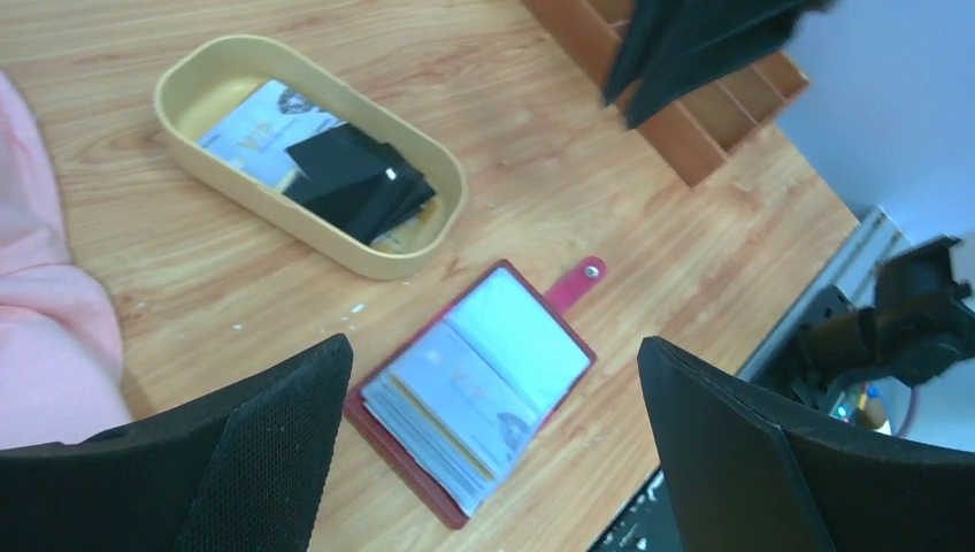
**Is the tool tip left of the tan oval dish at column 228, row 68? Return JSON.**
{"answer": false}

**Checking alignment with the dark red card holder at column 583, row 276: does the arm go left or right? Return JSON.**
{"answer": "right"}

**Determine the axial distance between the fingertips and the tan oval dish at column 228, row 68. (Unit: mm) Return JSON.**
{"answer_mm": 243}

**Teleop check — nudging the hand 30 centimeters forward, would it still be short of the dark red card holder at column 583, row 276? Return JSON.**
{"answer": false}

